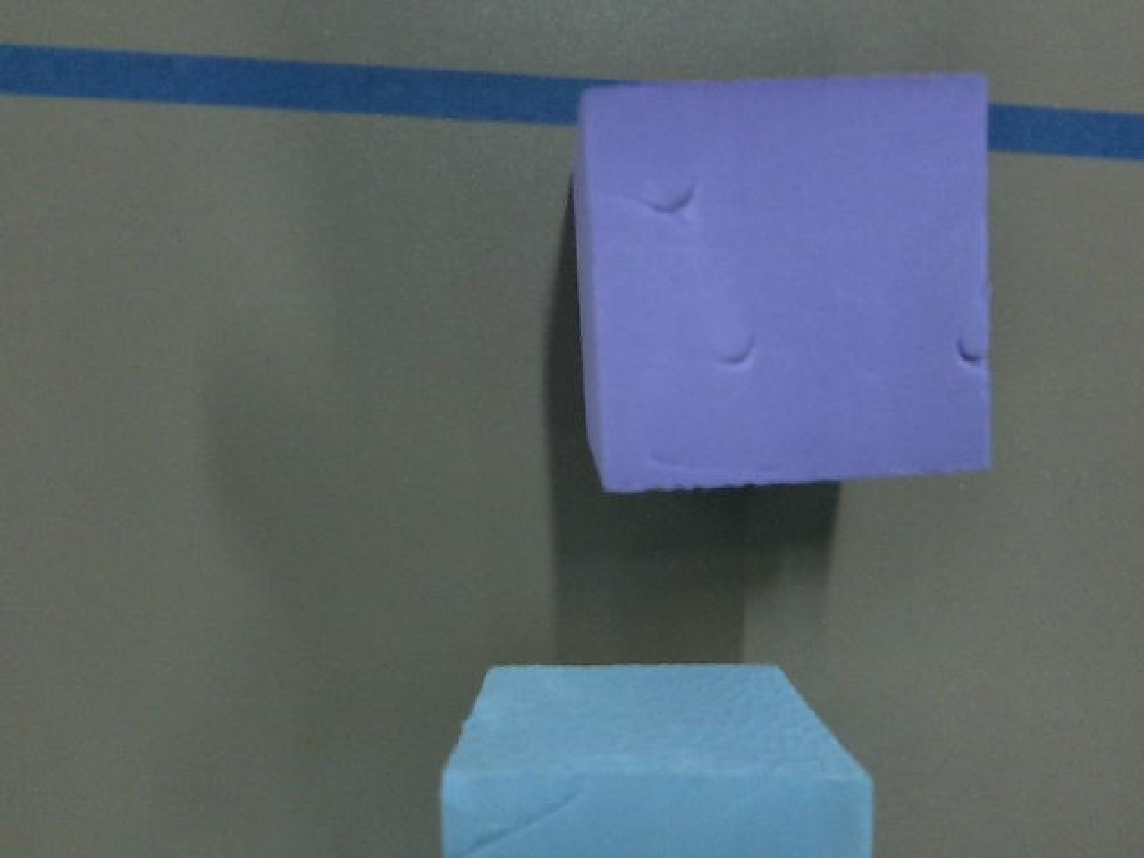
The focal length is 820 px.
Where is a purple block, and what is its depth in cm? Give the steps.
Pixel: (783, 240)
Endpoints: (778, 81), (791, 482)
Apparent size = sqrt((791 - 778)**2 + (482 - 81)**2) = 401 px
Physical size ~ 5.8 cm
Depth = focal length * physical size / apparent size = 820 * 5.8 / 401 = 11.9 cm
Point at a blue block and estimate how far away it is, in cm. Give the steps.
Pixel: (672, 760)
Endpoints: (449, 761), (855, 761)
Apparent size = 855 - 449 = 406 px
Physical size ~ 5.5 cm
Depth = focal length * physical size / apparent size = 820 * 5.5 / 406 = 11.1 cm
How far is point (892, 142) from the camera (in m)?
0.120
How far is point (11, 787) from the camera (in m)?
0.187
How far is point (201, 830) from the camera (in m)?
0.191
